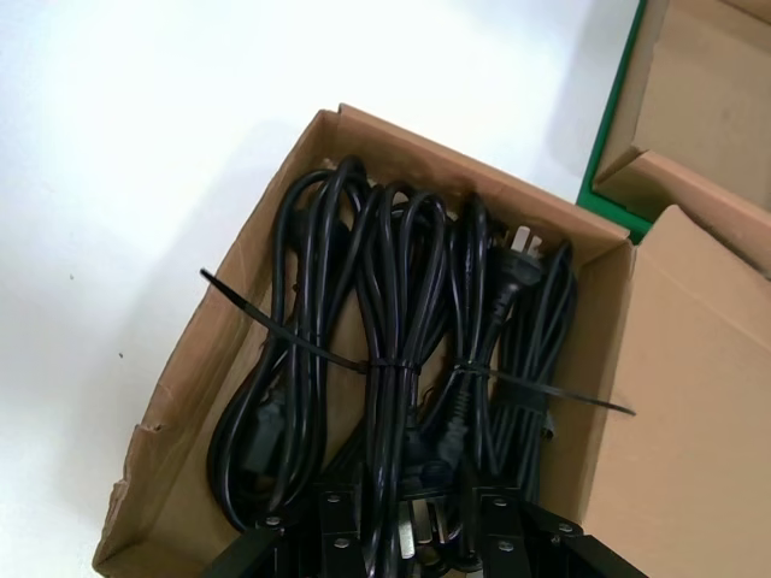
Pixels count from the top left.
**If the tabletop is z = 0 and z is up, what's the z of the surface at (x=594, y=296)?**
3.3 cm

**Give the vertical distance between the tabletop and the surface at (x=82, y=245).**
0.0 cm

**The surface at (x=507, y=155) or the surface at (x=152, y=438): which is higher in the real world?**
the surface at (x=152, y=438)

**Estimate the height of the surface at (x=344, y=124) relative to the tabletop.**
4.8 cm

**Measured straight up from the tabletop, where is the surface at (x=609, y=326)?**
4.8 cm

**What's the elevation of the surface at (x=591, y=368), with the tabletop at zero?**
4.2 cm

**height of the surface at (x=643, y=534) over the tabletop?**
5.1 cm

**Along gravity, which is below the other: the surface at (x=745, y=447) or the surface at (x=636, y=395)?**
the surface at (x=745, y=447)

